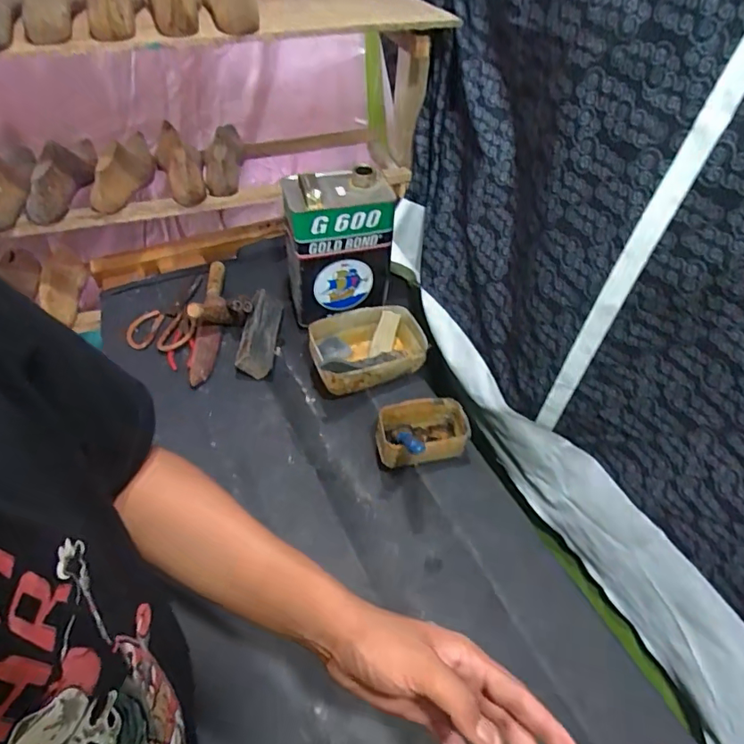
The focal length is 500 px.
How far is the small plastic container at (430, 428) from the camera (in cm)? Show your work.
Edge pixels: (375, 433), (470, 433)
Actual size ≈ 14.2 cm
Size in the image = 470 − 375 = 95 px
Depth = focal length × actual size ÷ size in the image = 500 × 14.2 ÷ 95 = 74.7 cm
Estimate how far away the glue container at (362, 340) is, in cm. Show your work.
Edge pixels: (314, 366), (422, 329)
Actual size ≈ 19.3 cm
Size in the image = √((422 − 314)² + (366 − 329)²) = 114 px
Depth = focal length × actual size ÷ size in the image = 500 × 19.3 ÷ 114 = 84.6 cm
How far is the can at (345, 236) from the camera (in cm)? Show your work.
Edge pixels: (306, 173), (306, 327)
Actual size ≈ 26.6 cm
Size in the image = 327 − 173 = 154 px
Depth = focal length × actual size ÷ size in the image = 500 × 26.6 ÷ 154 = 86.4 cm
